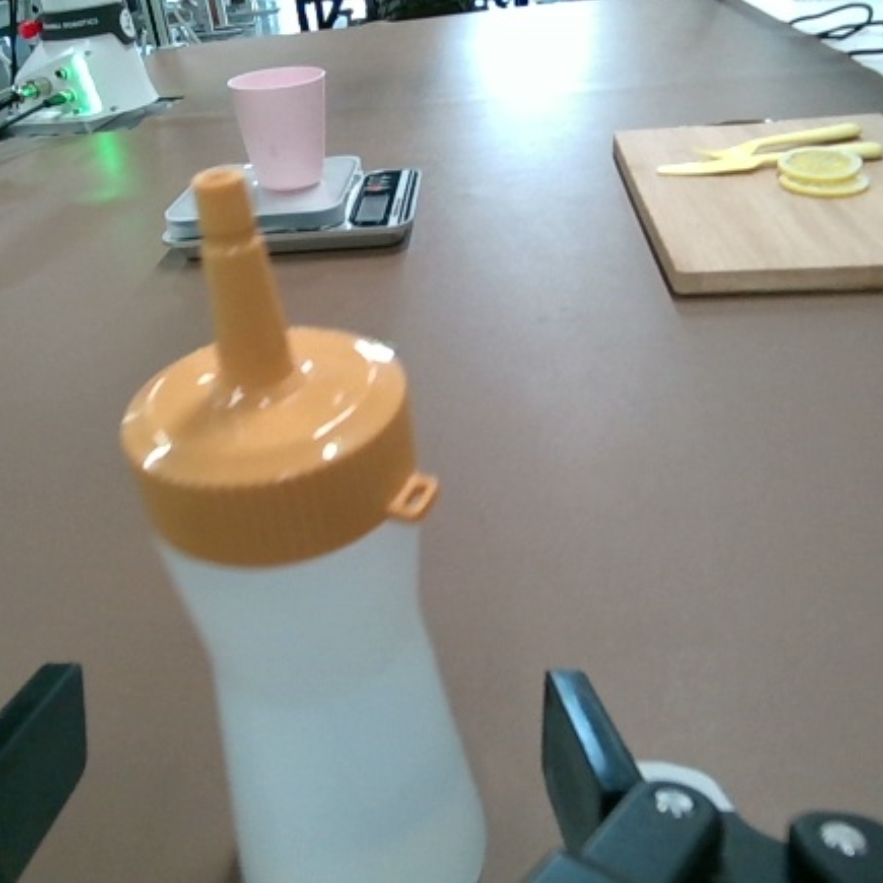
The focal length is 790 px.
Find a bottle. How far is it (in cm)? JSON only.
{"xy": [315, 721], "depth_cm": 16.2}
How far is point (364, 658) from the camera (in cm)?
15.7
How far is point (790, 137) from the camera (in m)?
0.658
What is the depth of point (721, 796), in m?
0.230
